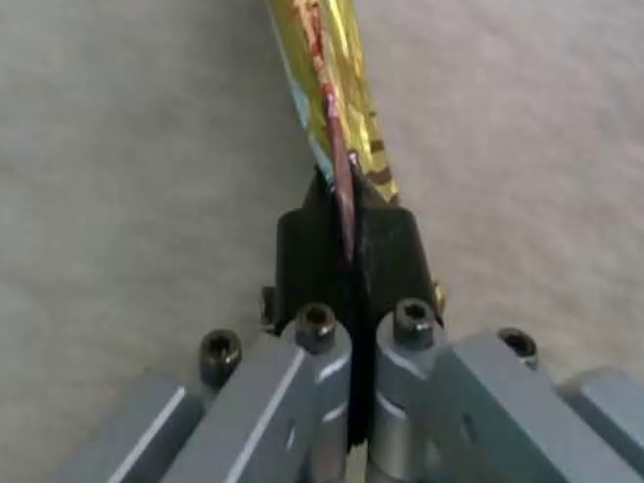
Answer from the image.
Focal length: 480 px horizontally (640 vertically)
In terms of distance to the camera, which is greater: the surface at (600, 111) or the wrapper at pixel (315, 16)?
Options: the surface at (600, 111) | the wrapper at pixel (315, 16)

the surface at (600, 111)

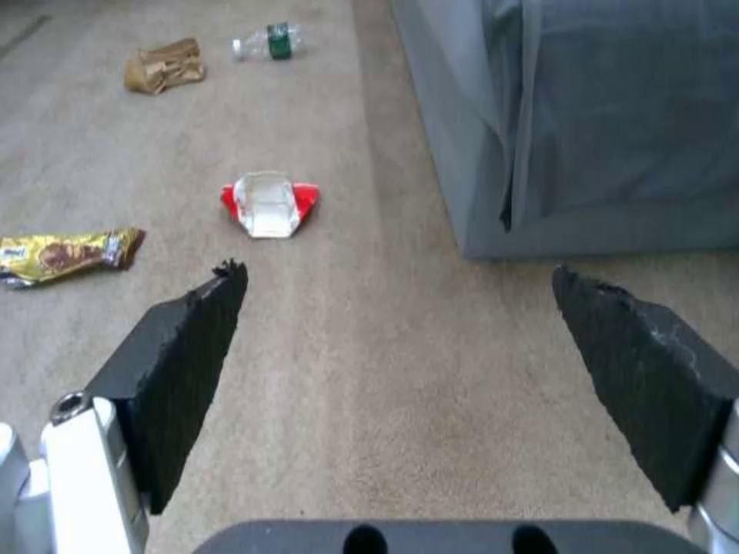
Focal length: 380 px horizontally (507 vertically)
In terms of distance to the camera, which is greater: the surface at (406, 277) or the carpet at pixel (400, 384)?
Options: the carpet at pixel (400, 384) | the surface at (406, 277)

the surface at (406, 277)

